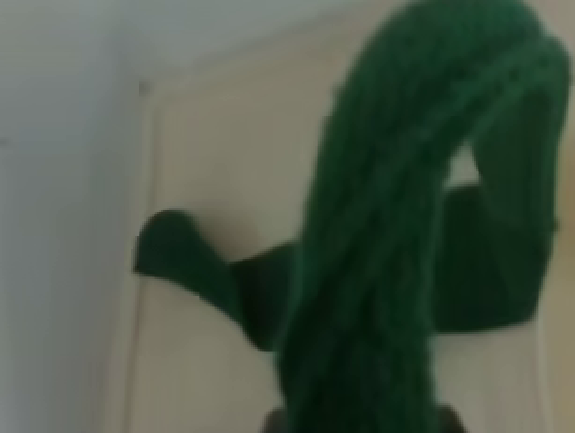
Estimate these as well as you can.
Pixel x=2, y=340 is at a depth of 465 millimeters.
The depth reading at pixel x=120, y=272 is 474 millimeters.
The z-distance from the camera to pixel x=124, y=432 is 455 millimeters.
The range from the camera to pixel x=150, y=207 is 480 millimeters.
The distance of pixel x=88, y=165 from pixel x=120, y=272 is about 48 millimeters.
